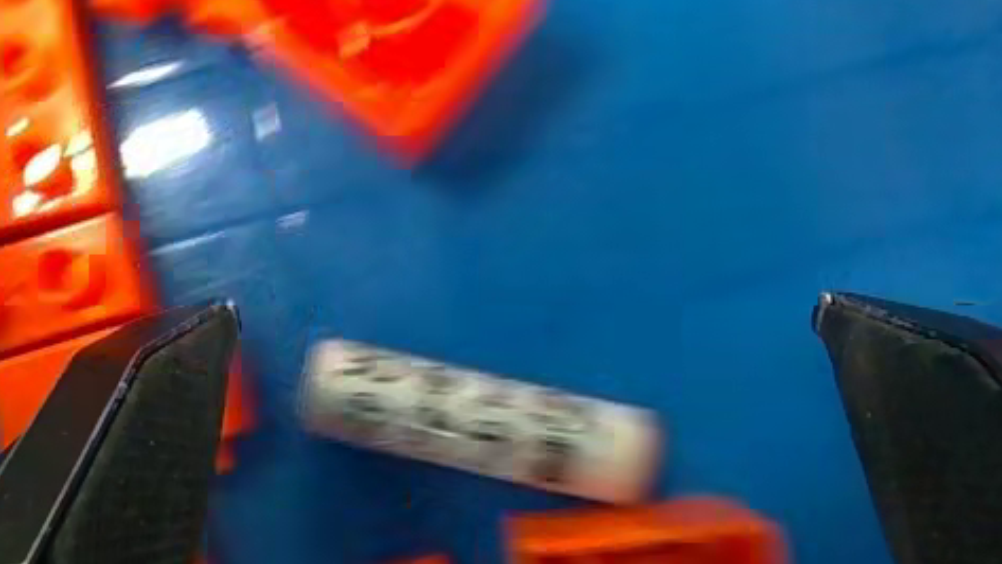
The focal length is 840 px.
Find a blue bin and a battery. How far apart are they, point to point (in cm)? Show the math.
Blue bin: at (799, 79), depth ≈ 12.9 cm
Battery: at (380, 399), depth ≈ 11.1 cm
Offset across the image ≈ 8.0 cm
Depth offset = 12.9 − 11.1 = 1.8 cm
Straight-line distance = √(offset across the image² + depth offset²) = √(8.0² + 1.8²) = 8.2 cm
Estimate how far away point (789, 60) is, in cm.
13.0
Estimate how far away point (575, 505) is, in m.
0.115
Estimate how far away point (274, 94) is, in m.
0.127
